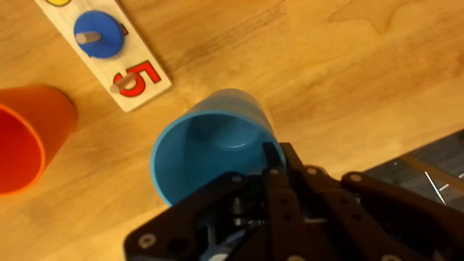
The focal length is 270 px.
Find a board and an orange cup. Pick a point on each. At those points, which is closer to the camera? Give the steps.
Board: pixel (112, 65), depth ≈ 24.0 cm
Orange cup: pixel (43, 123), depth ≈ 20.1 cm
Depths: 20.1 < 24.0
Closer to the camera: orange cup
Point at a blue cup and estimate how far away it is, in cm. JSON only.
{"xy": [214, 145], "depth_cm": 22.3}
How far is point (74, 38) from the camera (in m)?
0.23
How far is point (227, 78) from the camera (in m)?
0.27
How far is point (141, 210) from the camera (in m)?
0.32
